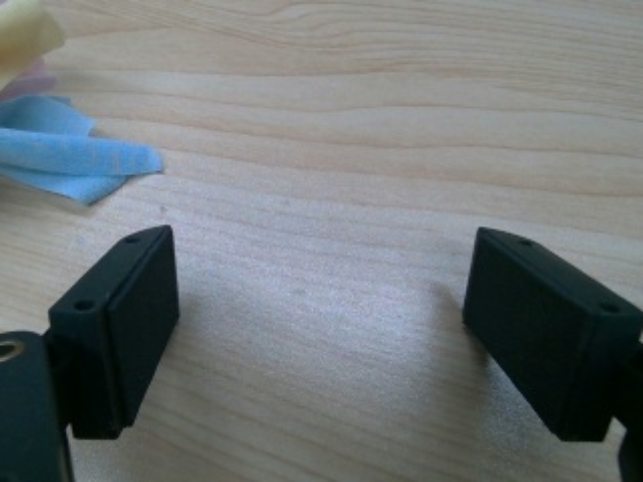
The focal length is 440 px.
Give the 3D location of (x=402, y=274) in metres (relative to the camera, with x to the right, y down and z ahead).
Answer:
(0.020, 0.008, 0.110)

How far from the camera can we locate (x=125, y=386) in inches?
2.52

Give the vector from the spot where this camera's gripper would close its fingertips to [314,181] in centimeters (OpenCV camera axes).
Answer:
(-0.2, -2.3, 0.9)

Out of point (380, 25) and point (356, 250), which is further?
point (380, 25)

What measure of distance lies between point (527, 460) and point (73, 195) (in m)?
0.122

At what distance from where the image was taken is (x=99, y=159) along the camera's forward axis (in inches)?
4.41

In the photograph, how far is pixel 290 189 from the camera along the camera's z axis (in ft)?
0.392

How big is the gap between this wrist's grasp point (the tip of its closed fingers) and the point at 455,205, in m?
0.040

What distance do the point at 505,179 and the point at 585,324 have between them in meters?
0.070

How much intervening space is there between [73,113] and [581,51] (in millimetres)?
165

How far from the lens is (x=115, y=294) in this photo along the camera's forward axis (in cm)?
6.3

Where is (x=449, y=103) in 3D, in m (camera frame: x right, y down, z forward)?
(0.039, -0.043, 0.139)

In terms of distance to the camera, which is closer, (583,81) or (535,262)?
(535,262)

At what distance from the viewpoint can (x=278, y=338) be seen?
0.100 m

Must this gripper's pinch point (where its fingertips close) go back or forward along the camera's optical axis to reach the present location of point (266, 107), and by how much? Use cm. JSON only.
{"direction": "forward", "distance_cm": 2.1}

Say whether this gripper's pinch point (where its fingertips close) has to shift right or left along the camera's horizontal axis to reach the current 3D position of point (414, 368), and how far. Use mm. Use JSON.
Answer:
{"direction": "right", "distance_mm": 21}

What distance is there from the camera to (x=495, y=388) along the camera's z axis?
0.322 feet

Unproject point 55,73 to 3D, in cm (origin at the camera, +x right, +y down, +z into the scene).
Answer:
(-8.7, -5.5, 13.5)

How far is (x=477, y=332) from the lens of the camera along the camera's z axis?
0.326 feet

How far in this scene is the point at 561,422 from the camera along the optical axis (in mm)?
69

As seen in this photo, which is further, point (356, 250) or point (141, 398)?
point (356, 250)

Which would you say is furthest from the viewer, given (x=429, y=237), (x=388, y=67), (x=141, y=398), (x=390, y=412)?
(x=388, y=67)

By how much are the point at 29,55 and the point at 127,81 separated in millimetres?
35

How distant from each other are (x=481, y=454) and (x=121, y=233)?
0.098 metres

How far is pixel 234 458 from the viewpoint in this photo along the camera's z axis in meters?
0.087

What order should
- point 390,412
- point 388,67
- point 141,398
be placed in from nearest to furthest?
point 141,398
point 390,412
point 388,67

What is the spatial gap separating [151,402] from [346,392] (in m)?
0.042
